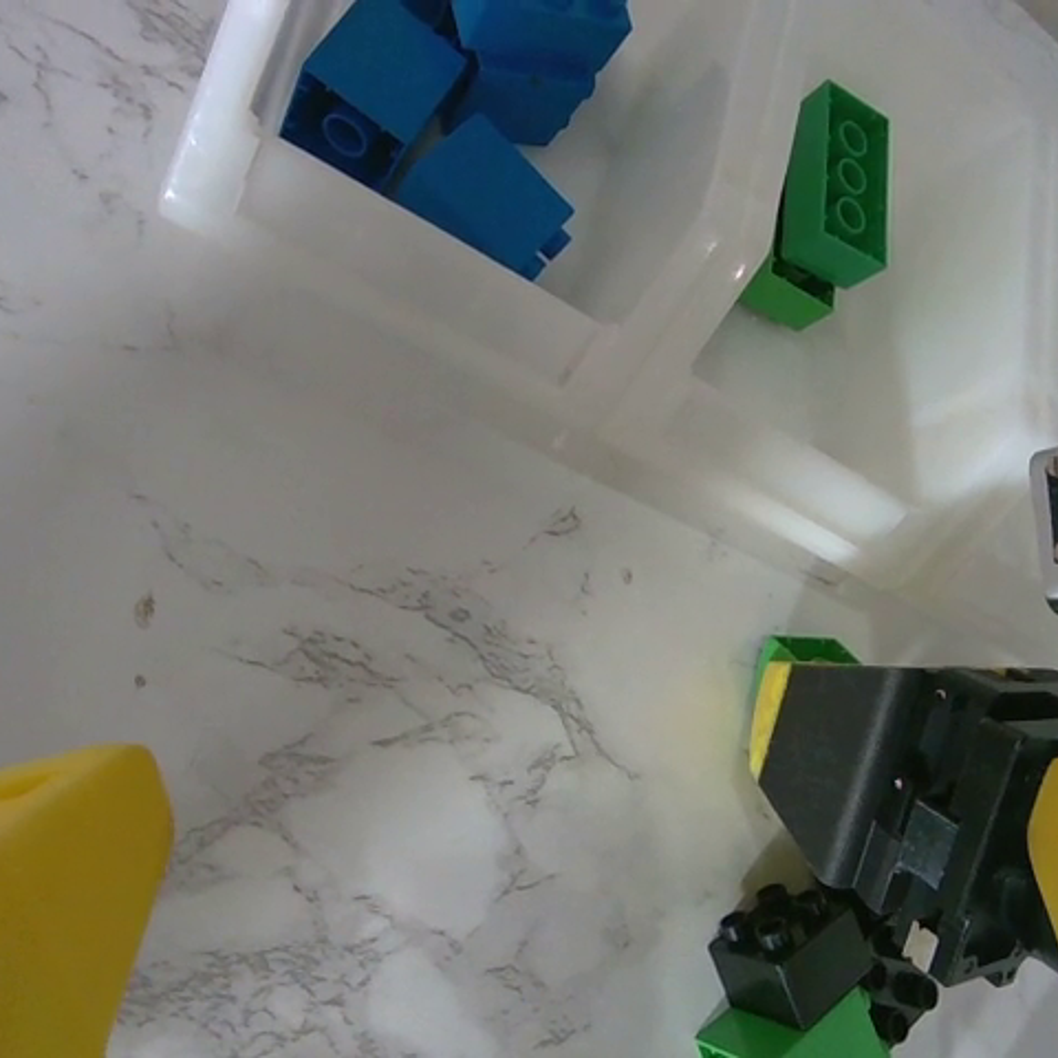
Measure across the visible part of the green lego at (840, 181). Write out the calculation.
Real size ≈ 6.8 cm
Edges: (829, 281), (850, 95)
Size in pixels = √((850 − 829)² + (281 − 95)²) = 187 px
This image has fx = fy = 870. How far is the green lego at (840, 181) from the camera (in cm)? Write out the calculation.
Distance from the camera = focal length × real size ÷ size in pixels = 870 × 6.8 ÷ 187 = 31.6 cm
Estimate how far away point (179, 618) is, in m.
0.204
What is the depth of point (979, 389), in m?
0.280
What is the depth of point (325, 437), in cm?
23.2
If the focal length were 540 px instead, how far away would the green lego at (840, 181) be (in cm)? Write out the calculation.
Distance from the camera = focal length × real size ÷ size in pixels = 540 × 6.8 ÷ 187 = 19.6 cm
